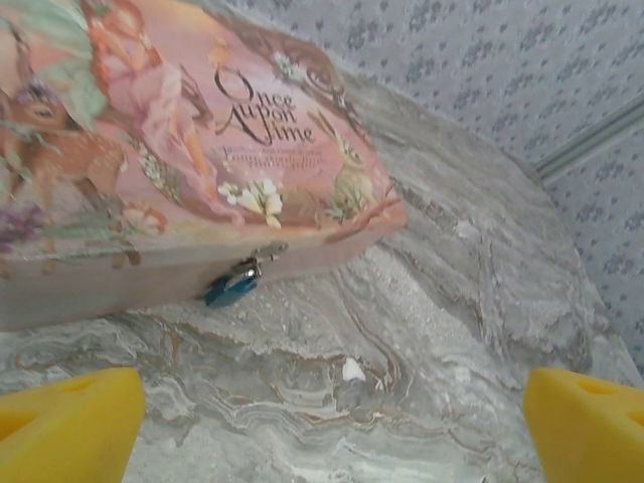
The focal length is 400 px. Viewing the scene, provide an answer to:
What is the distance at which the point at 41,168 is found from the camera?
151 millimetres

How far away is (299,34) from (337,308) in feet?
1.21

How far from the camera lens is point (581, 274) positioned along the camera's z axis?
2.259 ft

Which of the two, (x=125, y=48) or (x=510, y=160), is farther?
(x=510, y=160)

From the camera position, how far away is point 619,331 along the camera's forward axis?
68.4cm

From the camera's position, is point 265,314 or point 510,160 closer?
point 265,314

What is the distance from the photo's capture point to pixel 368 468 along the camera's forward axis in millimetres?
273

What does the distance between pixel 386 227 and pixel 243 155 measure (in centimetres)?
11.4

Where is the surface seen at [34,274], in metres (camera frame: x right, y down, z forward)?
(-0.103, 0.012, 0.141)

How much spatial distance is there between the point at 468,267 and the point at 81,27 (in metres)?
0.43

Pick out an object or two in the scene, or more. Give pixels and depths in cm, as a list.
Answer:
- padlock [230, 291]: 23.2 cm
- pink box [181, 141]: 19.8 cm

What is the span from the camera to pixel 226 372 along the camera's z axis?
0.24m

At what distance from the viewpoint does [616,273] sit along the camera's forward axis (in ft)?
2.32

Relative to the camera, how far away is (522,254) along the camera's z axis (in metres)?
0.59

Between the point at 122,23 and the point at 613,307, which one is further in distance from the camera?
the point at 613,307

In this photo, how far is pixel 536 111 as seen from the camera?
2.300 feet

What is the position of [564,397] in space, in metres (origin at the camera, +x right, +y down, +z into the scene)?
(0.049, 0.031, 0.078)

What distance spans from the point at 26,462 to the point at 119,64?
19.1 cm
